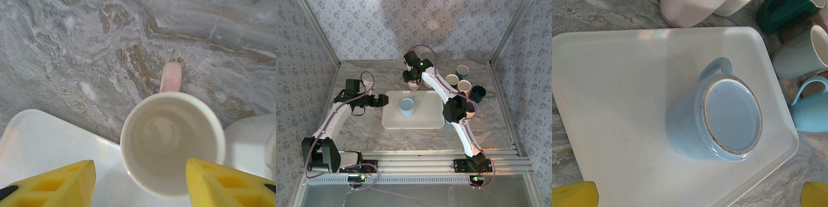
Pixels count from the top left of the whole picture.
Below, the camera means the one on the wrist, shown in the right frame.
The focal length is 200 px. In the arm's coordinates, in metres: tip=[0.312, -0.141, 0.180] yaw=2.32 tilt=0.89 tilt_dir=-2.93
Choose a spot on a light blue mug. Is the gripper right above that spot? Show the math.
Light blue mug: pixel (719, 119)
Going straight down, the gripper lands at: (622, 183)
Offset right in the image ~ 0.078 m
Offset up in the image ~ 0.066 m
Image right, in the arm's axes = (cos(yaw), sin(yaw)) = (cos(2.32), sin(2.32)) = (-0.681, 0.732)
Image up, in the arm's axes = (-sin(yaw), cos(yaw)) = (-0.732, -0.681)
Move = offset right * image right + offset up * image up = 0.078 * (-0.681, 0.732) + 0.066 * (-0.732, -0.681) = (-0.101, 0.012) m
Target = tip + move = (0.312, -0.141) + (-0.101, 0.012) = (0.211, -0.129) m
Length of the move = sqrt((-0.101)**2 + 0.012**2) = 0.102 m
Lined up (within 0.02 m)? 0.102 >= 0.02, so no
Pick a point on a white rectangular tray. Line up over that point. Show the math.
White rectangular tray: pixel (616, 96)
Going straight down, the gripper lands at: (622, 183)
Offset right in the image ~ -0.016 m
Offset up in the image ~ 0.100 m
Image right, in the arm's axes = (cos(yaw), sin(yaw)) = (cos(2.32), sin(2.32)) = (-0.681, 0.732)
Image up, in the arm's axes = (-sin(yaw), cos(yaw)) = (-0.732, -0.681)
Move = offset right * image right + offset up * image up = -0.016 * (-0.681, 0.732) + 0.100 * (-0.732, -0.681) = (-0.062, -0.080) m
Target = tip + move = (0.312, -0.141) + (-0.062, -0.080) = (0.250, -0.221) m
Length of the move = sqrt((-0.062)**2 + (-0.080)**2) = 0.101 m
Lined up before the move (within 0.02 m)? 0.101 >= 0.02, so no
